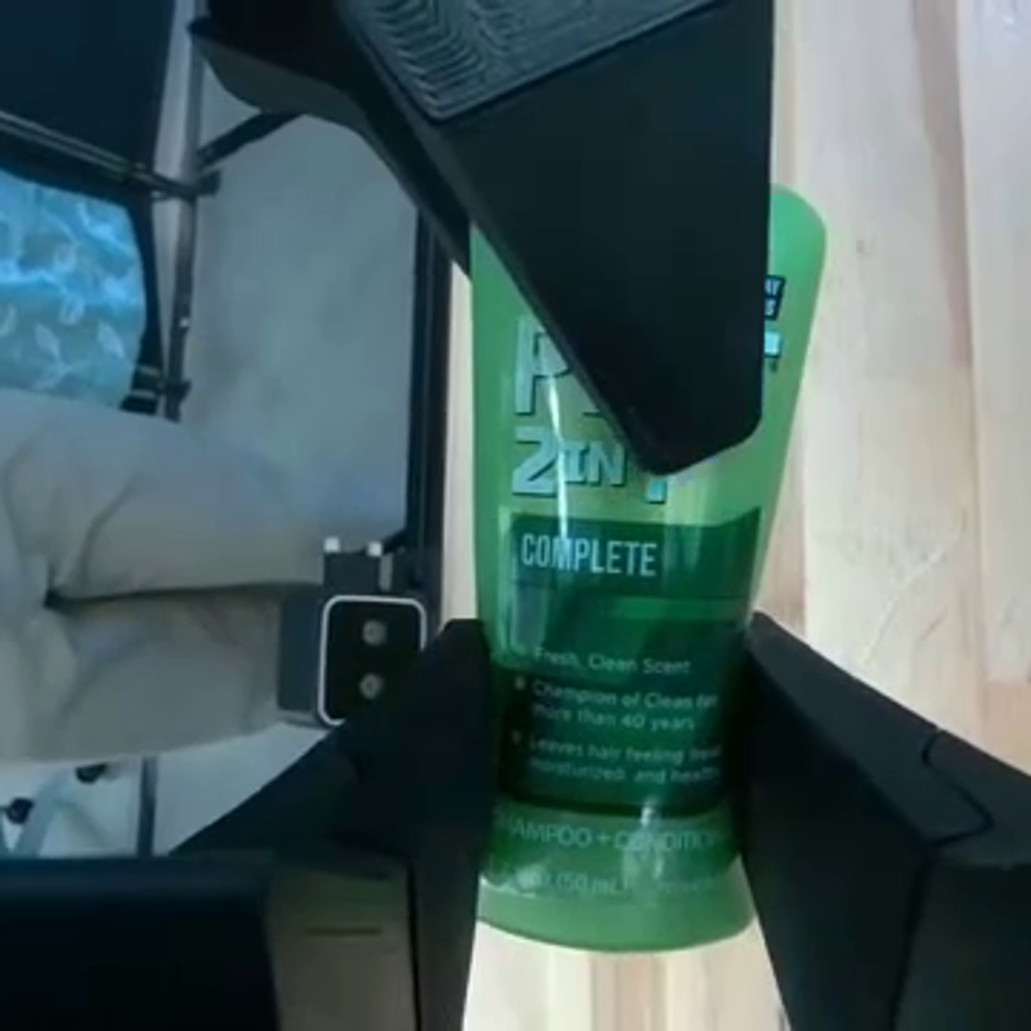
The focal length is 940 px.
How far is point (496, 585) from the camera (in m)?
0.094
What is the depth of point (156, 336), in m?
2.205
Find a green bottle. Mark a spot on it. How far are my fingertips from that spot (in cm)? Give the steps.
Where the fingertips would meet: at (619, 670), depth ≈ 10.9 cm
Green bottle: at (622, 548), depth ≈ 8.8 cm
Ahead = object depth - fingertip depth = 8.8 - 10.9 = -2.1 cm
Right of the fingertips ≈ -0.2 cm
Down from the fingertips ≈ -1.5 cm
Straight-line distance = √(ahead² + right² + down²) = √((-2.1)² + (-0.2)² + (-1.5)²) = 2.6 cm
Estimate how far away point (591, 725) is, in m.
0.090
